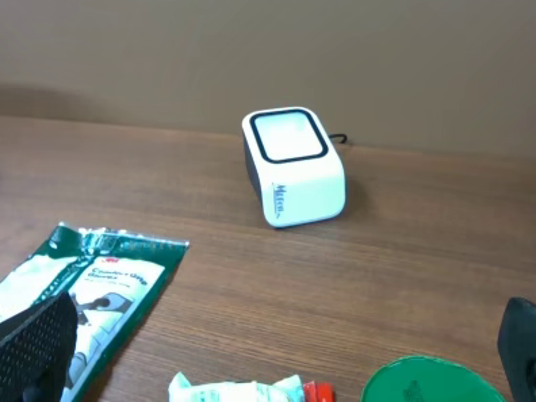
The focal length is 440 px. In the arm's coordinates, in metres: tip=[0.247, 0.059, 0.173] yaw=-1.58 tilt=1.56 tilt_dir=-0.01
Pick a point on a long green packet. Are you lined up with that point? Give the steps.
Long green packet: pixel (110, 265)
Going straight down, the gripper lands: below the image
Error right in the image ≈ -0.157 m
Error up in the image ≈ 0.228 m
Image right, in the arm's axes = (cos(yaw), sin(yaw)) = (cos(-1.58), sin(-1.58)) = (-0.009, -1.000)
Image up, in the arm's axes = (-sin(yaw), cos(yaw)) = (1.000, -0.009)
Move = error right × image right + error up × image up = -0.157 × (-0.009, -1.000) + 0.228 × (1.000, -0.009) = (0.229, 0.155) m
Target = tip + move = (0.247, 0.059) + (0.229, 0.155) = (0.476, 0.214) m
Length of the move = √(0.229² + 0.155²) = 0.277 m
Lined up (within 0.02 m)? 0.277 ≥ 0.02, so no
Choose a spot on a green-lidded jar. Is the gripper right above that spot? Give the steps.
Green-lidded jar: pixel (420, 379)
Going straight down, the gripper lands: below the image
Error right in the image ≈ 0.057 m
Error up in the image ≈ 0.064 m
Image right, in the arm's axes = (cos(yaw), sin(yaw)) = (cos(-1.58), sin(-1.58)) = (-0.009, -1.000)
Image up, in the arm's axes = (-sin(yaw), cos(yaw)) = (1.000, -0.009)
Move = error right × image right + error up × image up = 0.057 × (-0.009, -1.000) + 0.064 × (1.000, -0.009) = (0.063, -0.058) m
Target = tip + move = (0.247, 0.059) + (0.063, -0.058) = (0.310, 0.001) m
Length of the move = √(0.063² + (-0.058)²) = 0.086 m
Lined up (within 0.02 m)? 0.086 ≥ 0.02, so no
